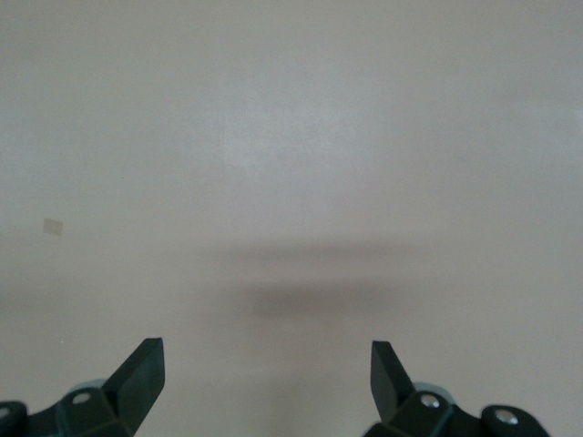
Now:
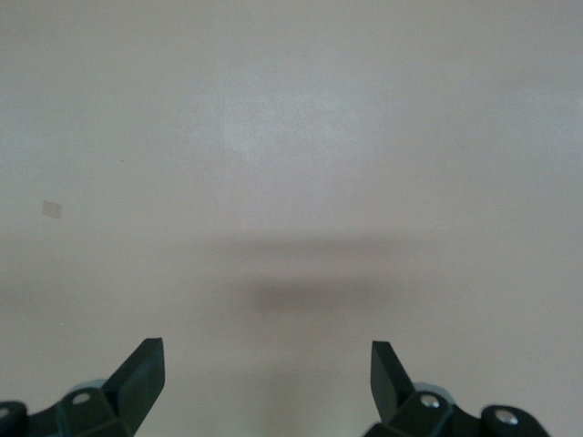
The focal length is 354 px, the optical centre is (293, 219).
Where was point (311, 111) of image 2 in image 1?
[311, 126]
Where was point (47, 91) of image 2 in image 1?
[49, 110]
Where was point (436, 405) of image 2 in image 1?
on the gripper
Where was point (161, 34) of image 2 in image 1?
[161, 52]
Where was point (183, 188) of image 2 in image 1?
[183, 203]
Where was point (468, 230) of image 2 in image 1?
[470, 243]
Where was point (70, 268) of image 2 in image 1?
[71, 285]
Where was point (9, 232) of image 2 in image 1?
[10, 250]
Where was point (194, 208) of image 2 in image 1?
[194, 224]
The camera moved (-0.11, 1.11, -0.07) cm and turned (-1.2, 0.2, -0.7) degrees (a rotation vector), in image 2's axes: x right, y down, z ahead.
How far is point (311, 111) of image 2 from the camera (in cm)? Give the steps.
Same point in image 1: (311, 126)
Lens distortion: small
Corrected for the turn = (311, 126) rotated by (1.2, -0.2, 0.7) degrees = (311, 118)
Shift in y = 118 − 111 = 7 px, too small to triangulate
Depth ≈ 54.3 cm
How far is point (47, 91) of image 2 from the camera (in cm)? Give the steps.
Same point in image 1: (49, 110)
Lens distortion: small
Corrected for the turn = (49, 110) rotated by (1.2, -0.2, 0.7) degrees = (47, 99)
Shift in y = 99 − 91 = 8 px, too small to triangulate
Depth ≈ 53.9 cm
